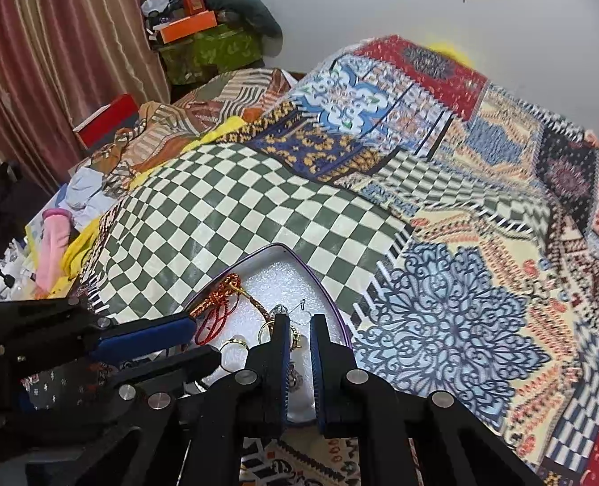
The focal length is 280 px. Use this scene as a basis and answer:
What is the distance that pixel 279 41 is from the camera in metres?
1.264

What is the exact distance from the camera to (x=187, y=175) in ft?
0.742

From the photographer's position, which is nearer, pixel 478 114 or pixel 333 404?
pixel 333 404

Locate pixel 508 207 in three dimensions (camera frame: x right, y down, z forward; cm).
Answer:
(19.6, -3.6, 20.3)

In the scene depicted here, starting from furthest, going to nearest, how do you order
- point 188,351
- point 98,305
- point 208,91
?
point 208,91 → point 98,305 → point 188,351

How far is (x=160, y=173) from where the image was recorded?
0.245 metres

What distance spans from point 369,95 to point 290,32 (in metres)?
1.246

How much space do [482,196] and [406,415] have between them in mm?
233

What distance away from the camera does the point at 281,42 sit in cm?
126.0

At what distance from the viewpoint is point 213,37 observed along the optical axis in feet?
3.443

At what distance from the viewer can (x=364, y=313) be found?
16.2 centimetres

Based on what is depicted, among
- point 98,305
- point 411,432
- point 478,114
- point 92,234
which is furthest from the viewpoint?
point 92,234

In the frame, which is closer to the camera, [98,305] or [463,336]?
[463,336]

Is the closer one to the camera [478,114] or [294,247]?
[294,247]

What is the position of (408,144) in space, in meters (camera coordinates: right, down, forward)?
(0.143, -0.130, 0.328)

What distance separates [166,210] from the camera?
211mm

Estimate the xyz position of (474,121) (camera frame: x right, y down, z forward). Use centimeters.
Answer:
(30.0, -21.3, 37.3)

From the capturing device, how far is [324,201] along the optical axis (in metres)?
0.202

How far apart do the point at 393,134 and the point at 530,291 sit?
0.261 meters

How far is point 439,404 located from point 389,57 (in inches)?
20.74

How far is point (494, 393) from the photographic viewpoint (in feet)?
0.346

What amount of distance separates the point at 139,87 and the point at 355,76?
5.010ft

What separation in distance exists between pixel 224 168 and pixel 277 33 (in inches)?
58.10
